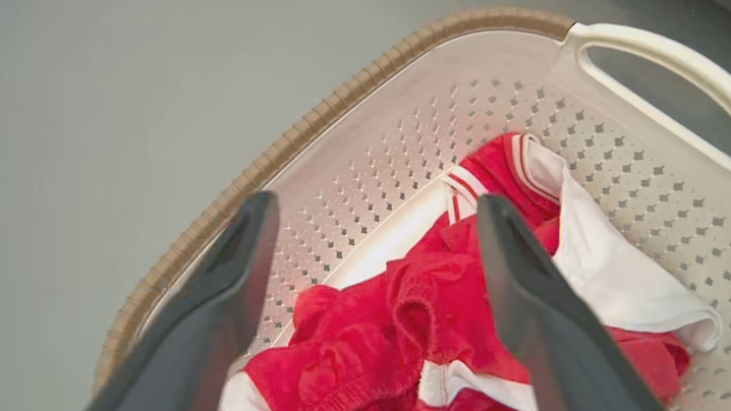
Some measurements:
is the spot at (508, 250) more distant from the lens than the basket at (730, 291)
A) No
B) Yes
A

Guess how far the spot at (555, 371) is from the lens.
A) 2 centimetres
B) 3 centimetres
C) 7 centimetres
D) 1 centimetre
C

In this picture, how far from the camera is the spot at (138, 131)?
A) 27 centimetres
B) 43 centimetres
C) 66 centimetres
B

